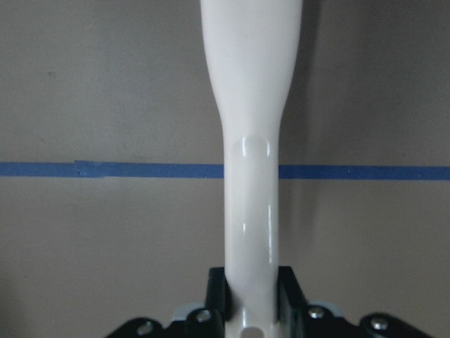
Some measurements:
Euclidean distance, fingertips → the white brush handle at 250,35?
11.6 centimeters
